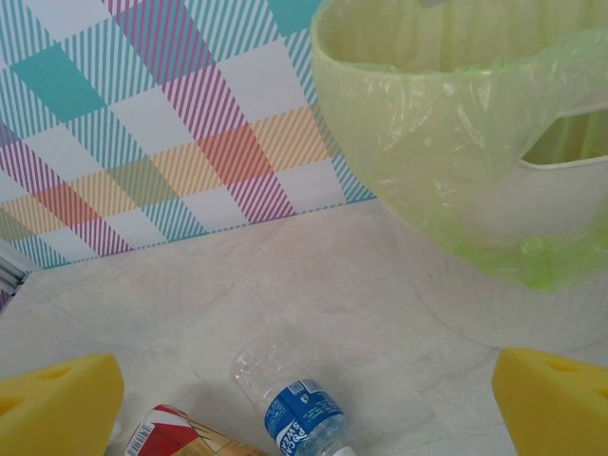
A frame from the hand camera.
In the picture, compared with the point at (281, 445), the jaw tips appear higher.
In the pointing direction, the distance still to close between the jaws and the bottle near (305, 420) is 0.146 m.
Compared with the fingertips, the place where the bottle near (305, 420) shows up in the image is lower.
